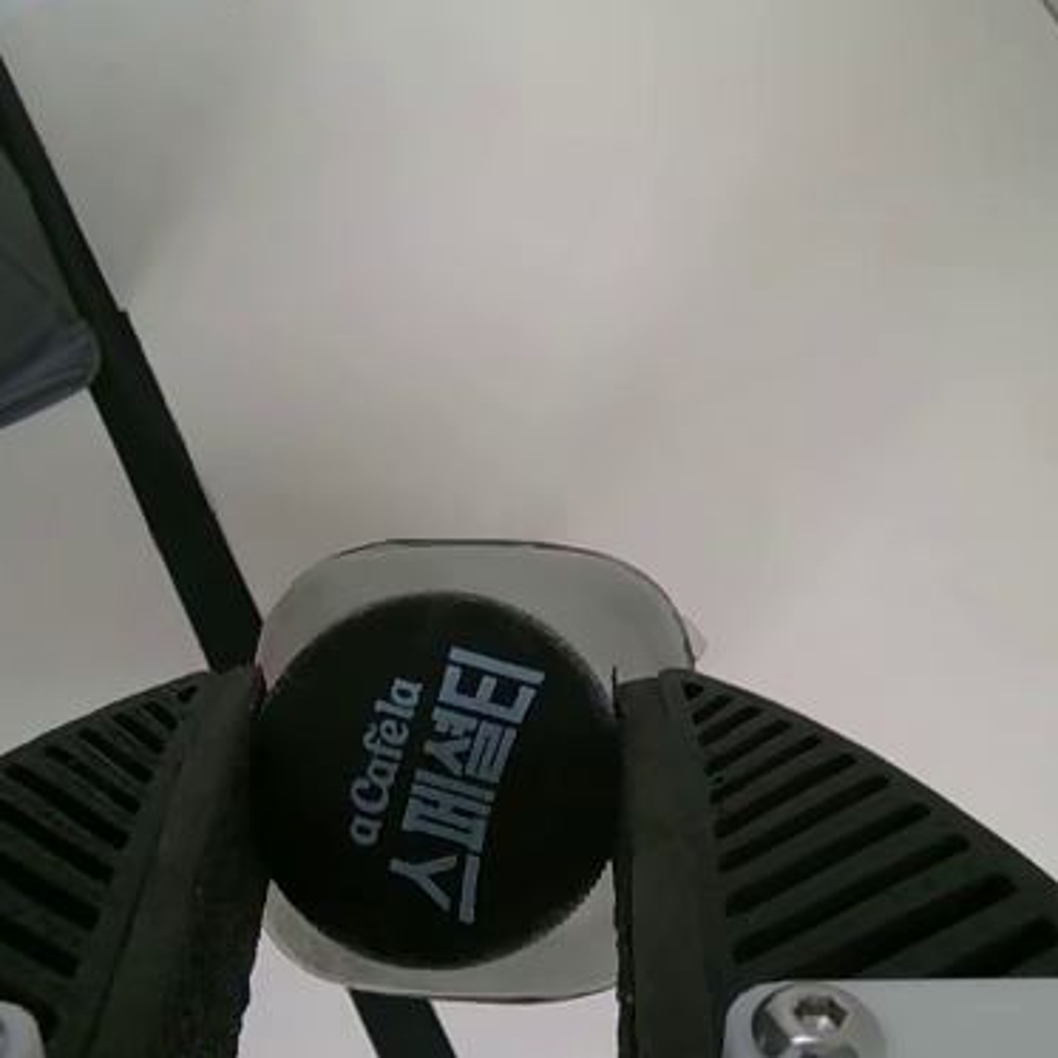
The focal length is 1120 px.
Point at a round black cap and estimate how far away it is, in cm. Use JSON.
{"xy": [438, 758], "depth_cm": 10.9}
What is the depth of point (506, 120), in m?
0.34
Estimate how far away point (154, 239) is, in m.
0.34
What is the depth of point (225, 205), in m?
0.34
